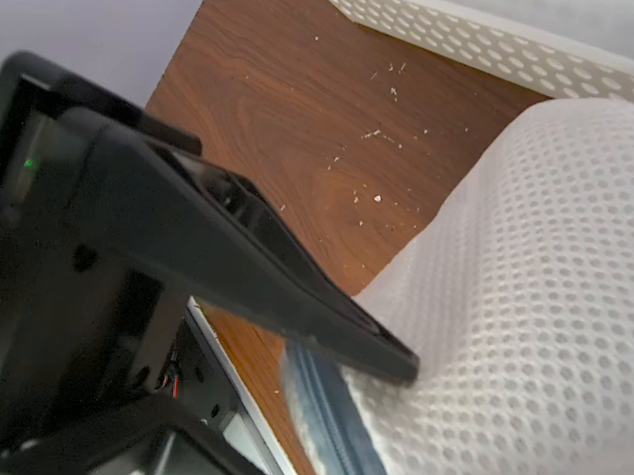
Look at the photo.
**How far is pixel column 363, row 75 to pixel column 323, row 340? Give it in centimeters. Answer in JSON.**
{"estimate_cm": 31.9}

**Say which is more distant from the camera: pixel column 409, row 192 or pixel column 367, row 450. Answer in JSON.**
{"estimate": "pixel column 409, row 192"}

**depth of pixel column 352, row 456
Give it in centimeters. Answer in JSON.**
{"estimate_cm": 10.5}

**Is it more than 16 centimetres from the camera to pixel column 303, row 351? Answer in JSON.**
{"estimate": false}

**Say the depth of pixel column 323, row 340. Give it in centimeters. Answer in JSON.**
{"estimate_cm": 11.1}

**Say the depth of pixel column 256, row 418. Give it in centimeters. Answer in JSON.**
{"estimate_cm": 38.2}

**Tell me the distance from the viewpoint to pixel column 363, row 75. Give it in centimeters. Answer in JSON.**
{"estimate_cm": 39.7}

